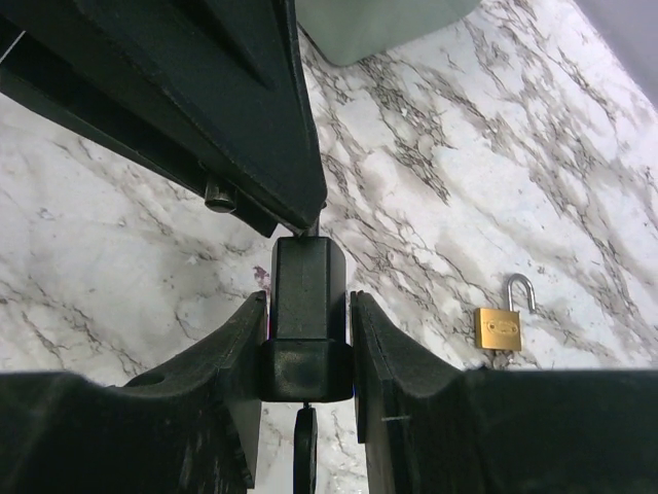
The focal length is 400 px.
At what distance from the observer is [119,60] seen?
6.7 cm

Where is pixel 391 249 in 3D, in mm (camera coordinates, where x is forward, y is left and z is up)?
(319, -47, 0)

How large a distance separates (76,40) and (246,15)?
0.119ft

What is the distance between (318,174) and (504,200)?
30.1 centimetres

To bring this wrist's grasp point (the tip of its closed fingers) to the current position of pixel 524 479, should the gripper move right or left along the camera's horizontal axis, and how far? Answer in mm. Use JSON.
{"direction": "right", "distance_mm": 20}

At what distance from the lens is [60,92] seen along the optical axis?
9.7cm

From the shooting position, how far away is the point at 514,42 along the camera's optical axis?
43.1 cm

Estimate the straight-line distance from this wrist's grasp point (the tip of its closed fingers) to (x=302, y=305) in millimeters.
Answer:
32

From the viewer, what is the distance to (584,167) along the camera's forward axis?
0.41 meters

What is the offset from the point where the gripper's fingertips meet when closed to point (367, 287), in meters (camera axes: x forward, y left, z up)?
(0.155, -0.032, -0.009)

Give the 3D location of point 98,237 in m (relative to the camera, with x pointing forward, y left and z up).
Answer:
(0.263, 0.154, 0.008)

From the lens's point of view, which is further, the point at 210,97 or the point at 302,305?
the point at 302,305

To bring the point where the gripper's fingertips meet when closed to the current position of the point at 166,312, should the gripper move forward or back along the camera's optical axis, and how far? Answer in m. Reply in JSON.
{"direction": "forward", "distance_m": 0.112}

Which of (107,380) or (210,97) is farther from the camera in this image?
(107,380)

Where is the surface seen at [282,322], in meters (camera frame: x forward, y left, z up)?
(0.115, 0.014, -0.021)

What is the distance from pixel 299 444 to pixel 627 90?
1.813 feet

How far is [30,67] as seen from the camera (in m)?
0.10

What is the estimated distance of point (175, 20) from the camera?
77 millimetres

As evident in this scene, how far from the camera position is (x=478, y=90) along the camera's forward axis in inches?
15.54

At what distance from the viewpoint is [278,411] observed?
0.862 feet

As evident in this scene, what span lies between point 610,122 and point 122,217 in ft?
1.61

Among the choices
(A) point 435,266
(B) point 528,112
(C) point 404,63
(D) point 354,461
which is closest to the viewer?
(D) point 354,461

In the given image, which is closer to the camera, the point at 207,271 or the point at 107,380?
the point at 107,380

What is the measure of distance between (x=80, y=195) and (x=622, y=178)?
1.632 feet

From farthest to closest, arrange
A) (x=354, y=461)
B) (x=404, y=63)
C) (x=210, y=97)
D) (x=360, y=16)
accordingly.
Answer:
(x=404, y=63), (x=360, y=16), (x=354, y=461), (x=210, y=97)

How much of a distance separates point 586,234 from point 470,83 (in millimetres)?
183

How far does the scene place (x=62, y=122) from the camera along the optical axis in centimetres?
10.8
